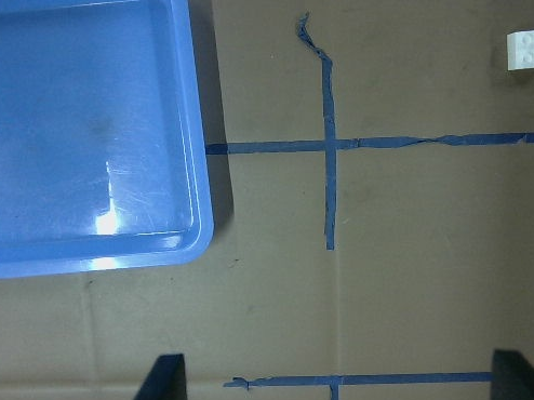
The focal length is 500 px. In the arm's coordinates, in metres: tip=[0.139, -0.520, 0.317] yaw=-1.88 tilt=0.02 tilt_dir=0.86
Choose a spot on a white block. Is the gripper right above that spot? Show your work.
White block: pixel (530, 47)
Going straight down, the gripper lands at: (318, 207)
Error right in the picture ≈ 0.185 m
Error up in the picture ≈ 0.140 m
Picture right, in the arm's axes = (cos(yaw), sin(yaw)) = (cos(-1.88), sin(-1.88)) = (-0.304, -0.953)
Picture up, in the arm's axes = (-sin(yaw), cos(yaw)) = (0.953, -0.304)
Move = error right × picture right + error up × picture up = 0.185 × (-0.304, -0.953) + 0.140 × (0.953, -0.304) = (0.077, -0.219) m
Goal = tip + move = (0.139, -0.520) + (0.077, -0.219) = (0.216, -0.739) m
Distance to move = √(0.077² + (-0.219)²) = 0.232 m
Lined up (within 0.02 m)? 0.232 ≥ 0.02, so no
